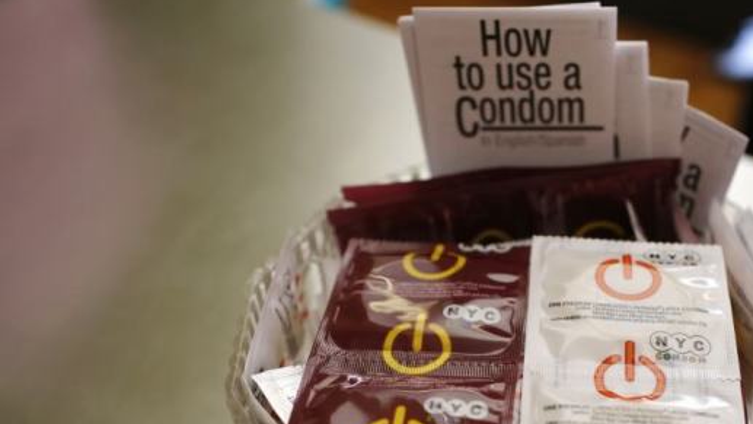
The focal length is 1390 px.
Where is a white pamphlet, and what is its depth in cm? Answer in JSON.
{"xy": [516, 85], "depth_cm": 45.5}
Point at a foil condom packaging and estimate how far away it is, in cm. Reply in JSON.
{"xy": [519, 204], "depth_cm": 47.0}
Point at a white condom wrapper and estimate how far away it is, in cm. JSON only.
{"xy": [631, 411], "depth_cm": 39.4}
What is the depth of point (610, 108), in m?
0.459
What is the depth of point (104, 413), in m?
0.492
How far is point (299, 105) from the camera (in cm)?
64.1
